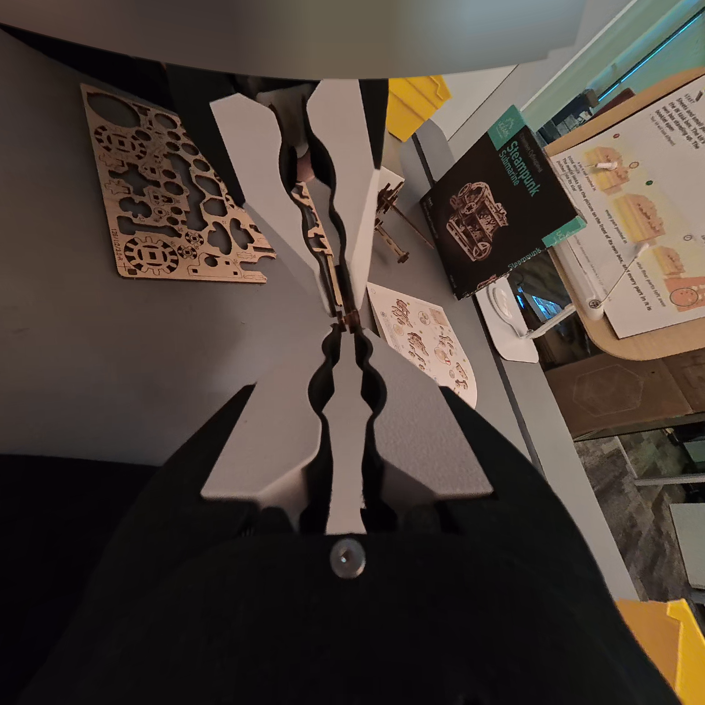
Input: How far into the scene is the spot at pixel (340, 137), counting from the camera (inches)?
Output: approx. 5.1 inches
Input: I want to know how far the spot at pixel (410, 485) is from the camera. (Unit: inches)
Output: approx. 2.6 inches
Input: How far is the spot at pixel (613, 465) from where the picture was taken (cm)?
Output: approx. 273.4 centimeters
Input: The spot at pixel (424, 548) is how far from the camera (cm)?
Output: approx. 5.1 centimeters
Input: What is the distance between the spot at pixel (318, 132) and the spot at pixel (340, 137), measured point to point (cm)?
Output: approx. 0.9 centimeters
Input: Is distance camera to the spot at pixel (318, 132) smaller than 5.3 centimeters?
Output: no
